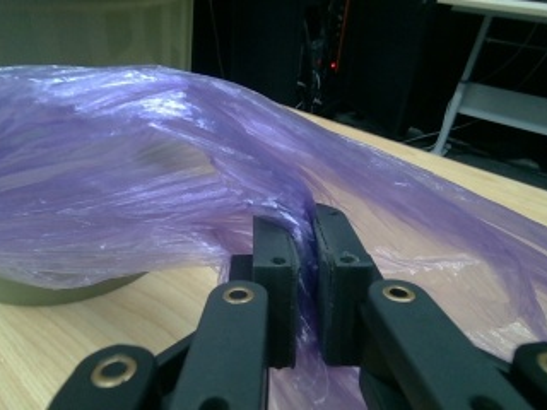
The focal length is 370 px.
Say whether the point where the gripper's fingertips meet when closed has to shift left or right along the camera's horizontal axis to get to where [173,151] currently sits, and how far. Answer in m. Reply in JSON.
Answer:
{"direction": "left", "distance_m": 0.037}

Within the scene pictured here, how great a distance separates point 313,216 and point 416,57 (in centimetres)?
167.6

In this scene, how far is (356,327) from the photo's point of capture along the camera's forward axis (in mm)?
77

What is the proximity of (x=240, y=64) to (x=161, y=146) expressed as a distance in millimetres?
1597

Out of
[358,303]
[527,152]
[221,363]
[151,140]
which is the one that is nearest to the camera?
[221,363]

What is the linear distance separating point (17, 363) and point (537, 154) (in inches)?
86.96

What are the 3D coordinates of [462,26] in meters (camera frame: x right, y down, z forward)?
(0.796, -0.754, 1.578)

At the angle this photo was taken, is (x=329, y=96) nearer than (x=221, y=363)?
No

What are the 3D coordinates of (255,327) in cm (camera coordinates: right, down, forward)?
(-0.3, 2.0, 6.0)

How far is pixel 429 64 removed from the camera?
1.663m

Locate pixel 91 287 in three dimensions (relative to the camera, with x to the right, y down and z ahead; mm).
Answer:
(-115, 52, 231)

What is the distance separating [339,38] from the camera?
1966 millimetres

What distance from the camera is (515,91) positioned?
171.8cm

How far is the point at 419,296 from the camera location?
0.069 meters

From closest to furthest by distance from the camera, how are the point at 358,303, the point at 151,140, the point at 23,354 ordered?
1. the point at 358,303
2. the point at 151,140
3. the point at 23,354

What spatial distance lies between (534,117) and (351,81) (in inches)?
33.88

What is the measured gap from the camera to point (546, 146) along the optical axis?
180.9cm

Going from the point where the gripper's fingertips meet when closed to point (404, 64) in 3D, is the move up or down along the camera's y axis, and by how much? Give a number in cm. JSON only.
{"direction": "up", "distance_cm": 61.7}

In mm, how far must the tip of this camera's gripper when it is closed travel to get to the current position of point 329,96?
2094

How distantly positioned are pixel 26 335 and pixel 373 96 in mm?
1883

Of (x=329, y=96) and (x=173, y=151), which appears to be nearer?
(x=173, y=151)

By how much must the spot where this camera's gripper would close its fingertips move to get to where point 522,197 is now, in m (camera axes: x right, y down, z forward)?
(0.249, -0.014, 0.273)

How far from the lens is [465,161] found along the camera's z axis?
187.3 cm

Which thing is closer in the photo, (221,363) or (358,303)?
(221,363)

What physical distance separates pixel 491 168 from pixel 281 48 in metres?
1.172

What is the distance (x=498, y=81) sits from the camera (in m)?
1.733

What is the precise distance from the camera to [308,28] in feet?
6.003
